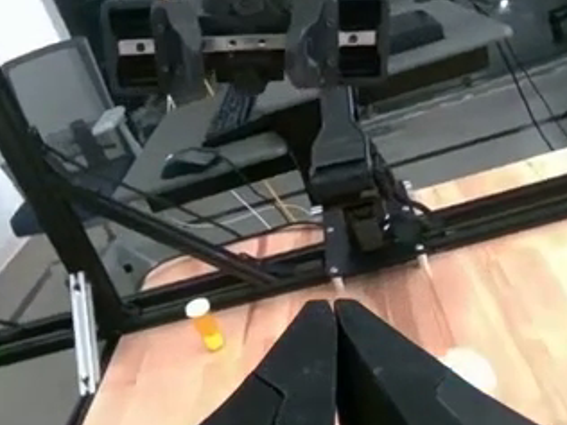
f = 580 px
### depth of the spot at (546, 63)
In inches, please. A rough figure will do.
It's about 141 in away.

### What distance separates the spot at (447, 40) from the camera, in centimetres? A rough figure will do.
Its depth is about 104 cm.

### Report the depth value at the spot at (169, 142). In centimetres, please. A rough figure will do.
131 cm from the camera.

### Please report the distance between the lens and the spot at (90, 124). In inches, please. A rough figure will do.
Estimated at 108 in.

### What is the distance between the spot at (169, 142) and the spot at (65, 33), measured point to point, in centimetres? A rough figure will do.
~275 cm

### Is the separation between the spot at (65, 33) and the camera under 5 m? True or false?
true

